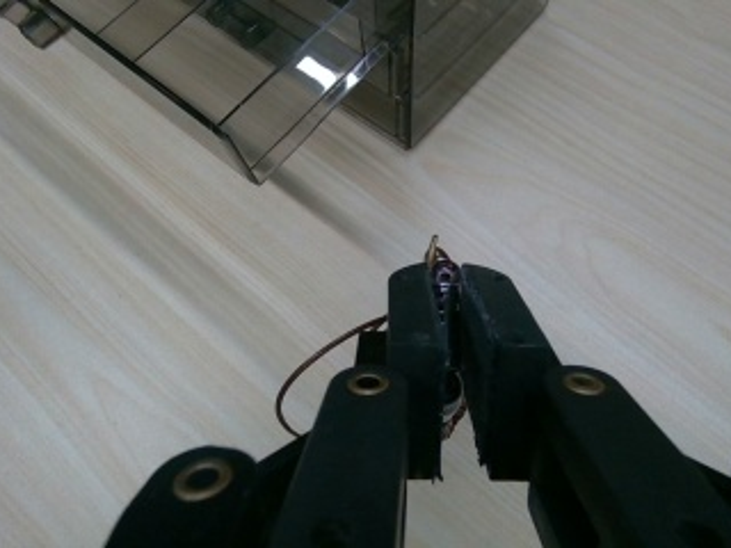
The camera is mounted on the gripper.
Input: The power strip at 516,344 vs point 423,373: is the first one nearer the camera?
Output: This image doesn't seem to have a power strip in it.
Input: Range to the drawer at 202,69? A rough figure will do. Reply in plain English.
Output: Looking through the camera, the drawer at 202,69 is about 0.29 m away.
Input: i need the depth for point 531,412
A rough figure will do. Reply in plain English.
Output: From the lens, point 531,412 is about 0.08 m away.
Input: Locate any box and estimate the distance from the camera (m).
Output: 455,58, 0.23 m
